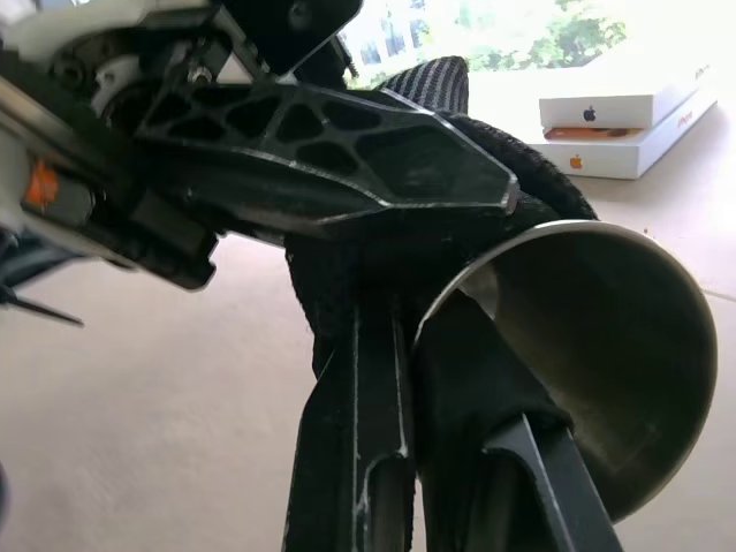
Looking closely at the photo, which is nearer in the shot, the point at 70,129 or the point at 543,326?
the point at 70,129

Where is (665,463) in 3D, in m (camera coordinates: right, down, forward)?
(0.057, 0.036, 0.087)

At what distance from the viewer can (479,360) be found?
0.062 meters

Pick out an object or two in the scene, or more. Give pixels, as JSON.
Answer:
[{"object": "metal cup", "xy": [598, 345]}]

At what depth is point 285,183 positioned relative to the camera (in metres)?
0.071

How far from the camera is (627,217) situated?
0.292 m

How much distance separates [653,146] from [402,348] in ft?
1.109

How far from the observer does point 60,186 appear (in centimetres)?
9.1

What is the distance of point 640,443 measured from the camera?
92 millimetres

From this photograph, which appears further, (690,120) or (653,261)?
(690,120)

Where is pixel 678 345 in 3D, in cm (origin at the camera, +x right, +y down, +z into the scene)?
(5.9, 1.3, 8.6)

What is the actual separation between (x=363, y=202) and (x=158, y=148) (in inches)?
1.96

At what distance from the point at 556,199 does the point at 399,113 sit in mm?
33

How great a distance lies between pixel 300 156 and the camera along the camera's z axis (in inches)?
2.79

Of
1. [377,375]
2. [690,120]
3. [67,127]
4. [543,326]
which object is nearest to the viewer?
[377,375]

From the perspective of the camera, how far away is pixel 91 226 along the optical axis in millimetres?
93

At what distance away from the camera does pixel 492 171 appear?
0.218ft

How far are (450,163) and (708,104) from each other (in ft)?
1.336
